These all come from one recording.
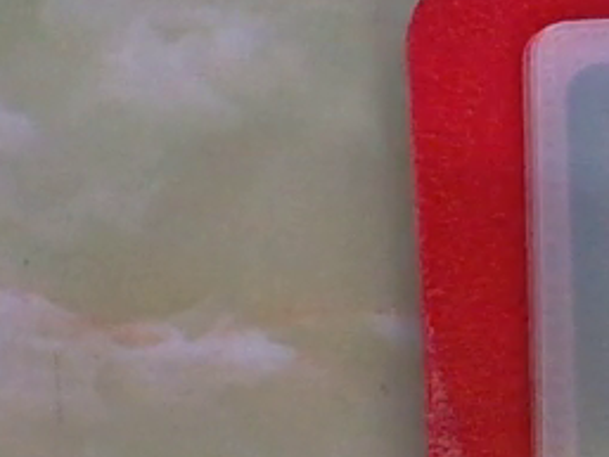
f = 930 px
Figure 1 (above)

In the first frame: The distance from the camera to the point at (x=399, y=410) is 9.9 cm.
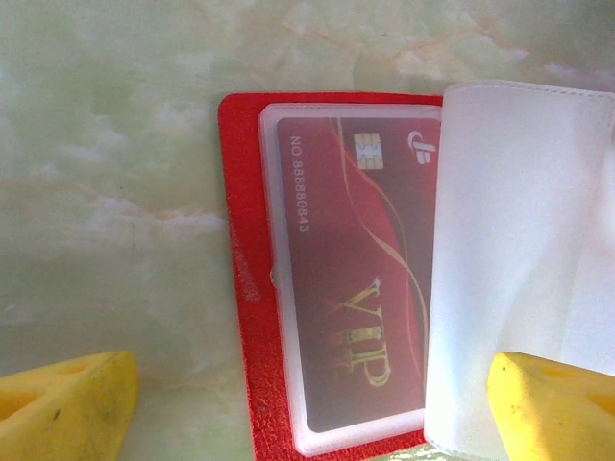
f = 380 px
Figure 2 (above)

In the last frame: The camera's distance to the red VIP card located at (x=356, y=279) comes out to 10.9 cm.
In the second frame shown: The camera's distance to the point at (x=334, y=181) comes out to 11.0 cm.
